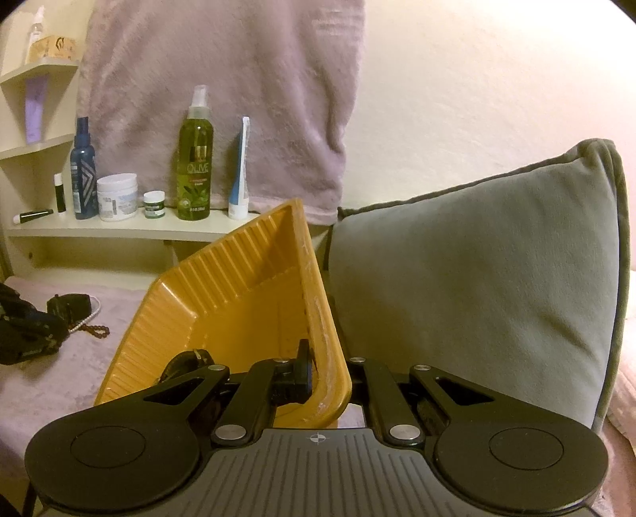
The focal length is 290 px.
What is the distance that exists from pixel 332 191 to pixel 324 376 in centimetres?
34.5

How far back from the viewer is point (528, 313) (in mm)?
158

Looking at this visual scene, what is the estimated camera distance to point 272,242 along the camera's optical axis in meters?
0.284

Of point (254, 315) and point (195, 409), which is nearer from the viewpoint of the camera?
point (195, 409)

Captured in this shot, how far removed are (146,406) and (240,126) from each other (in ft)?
1.209

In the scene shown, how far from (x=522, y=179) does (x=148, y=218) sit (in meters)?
0.422

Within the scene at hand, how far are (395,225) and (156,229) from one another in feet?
0.916

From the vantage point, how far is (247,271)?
29.4 centimetres

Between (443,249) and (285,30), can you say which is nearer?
(443,249)

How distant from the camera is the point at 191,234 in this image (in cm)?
33.7

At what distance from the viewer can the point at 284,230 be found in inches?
11.02

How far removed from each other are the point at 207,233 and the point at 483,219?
0.295 metres

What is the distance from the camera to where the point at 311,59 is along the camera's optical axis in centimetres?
31.0

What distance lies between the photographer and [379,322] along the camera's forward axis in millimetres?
262

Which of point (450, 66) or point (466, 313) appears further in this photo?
point (450, 66)

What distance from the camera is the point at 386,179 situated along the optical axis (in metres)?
0.458

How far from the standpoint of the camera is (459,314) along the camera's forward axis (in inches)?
7.78

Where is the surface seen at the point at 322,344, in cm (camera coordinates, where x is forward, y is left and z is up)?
(11.2, -0.2, -2.7)

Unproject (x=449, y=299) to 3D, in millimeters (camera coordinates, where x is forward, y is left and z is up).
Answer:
(207, -98, -19)

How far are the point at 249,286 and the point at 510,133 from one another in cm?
53.6

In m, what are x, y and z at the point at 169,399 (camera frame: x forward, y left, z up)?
(0.070, 0.042, -0.035)

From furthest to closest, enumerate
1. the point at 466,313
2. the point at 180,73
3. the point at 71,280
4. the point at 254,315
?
the point at 71,280 → the point at 180,73 → the point at 254,315 → the point at 466,313

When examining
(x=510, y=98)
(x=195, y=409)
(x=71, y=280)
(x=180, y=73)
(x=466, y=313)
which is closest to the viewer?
(x=195, y=409)
